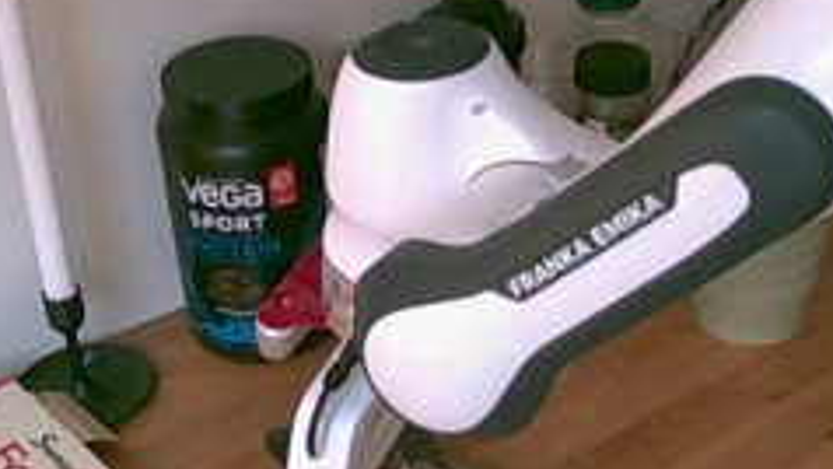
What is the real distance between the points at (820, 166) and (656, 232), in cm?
6.9
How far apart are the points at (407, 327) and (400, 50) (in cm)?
15.0
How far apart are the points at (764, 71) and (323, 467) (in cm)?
35.3
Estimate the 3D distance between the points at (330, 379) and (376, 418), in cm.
6.1
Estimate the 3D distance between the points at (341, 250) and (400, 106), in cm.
10.7
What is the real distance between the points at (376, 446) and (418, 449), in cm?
14.2
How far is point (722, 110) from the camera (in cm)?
51.2
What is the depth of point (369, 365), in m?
0.63
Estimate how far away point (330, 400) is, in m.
0.73
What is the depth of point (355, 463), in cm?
75.3
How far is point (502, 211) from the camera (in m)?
0.64
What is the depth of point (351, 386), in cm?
74.3
